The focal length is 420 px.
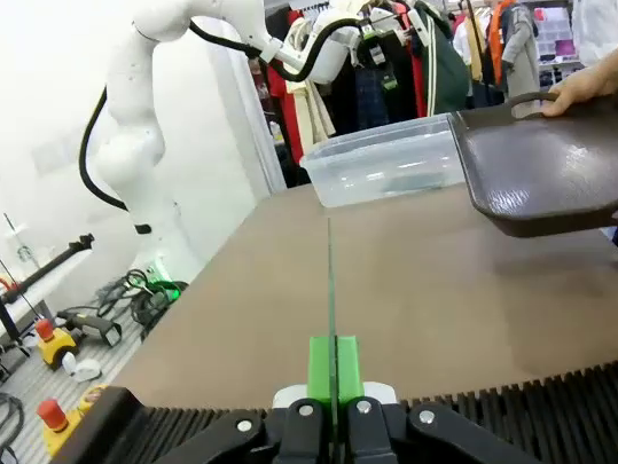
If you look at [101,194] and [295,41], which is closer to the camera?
[101,194]

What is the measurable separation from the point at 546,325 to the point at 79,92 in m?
2.346

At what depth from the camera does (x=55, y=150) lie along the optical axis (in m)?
2.104

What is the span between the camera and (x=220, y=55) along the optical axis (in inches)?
73.36

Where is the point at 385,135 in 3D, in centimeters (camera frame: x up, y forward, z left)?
(20.5, 85.4, -16.1)

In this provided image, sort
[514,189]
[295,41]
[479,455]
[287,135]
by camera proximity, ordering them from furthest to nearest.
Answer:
1. [287,135]
2. [295,41]
3. [514,189]
4. [479,455]

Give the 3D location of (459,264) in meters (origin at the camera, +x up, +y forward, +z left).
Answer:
(-0.036, 0.452, -0.171)

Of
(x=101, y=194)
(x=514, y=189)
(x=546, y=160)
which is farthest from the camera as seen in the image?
(x=101, y=194)

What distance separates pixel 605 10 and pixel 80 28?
2.607 m

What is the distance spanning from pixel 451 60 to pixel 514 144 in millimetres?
1366

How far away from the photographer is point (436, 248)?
0.505 meters

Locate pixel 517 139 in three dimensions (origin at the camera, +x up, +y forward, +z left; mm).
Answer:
(120, 470, -262)

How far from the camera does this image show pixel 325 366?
0.130m

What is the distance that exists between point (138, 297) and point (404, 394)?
29.99 inches

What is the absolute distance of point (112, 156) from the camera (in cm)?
83.9

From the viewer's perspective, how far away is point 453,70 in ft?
5.273

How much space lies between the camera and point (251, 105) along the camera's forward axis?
2.112 m

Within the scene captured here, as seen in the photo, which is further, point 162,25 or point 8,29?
point 8,29

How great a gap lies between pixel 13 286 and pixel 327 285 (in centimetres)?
105.1

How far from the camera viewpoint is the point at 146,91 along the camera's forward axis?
33.38 inches

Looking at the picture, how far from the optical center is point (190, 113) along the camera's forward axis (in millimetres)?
1880

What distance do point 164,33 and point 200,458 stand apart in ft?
2.956

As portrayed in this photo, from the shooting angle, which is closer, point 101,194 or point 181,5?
point 181,5
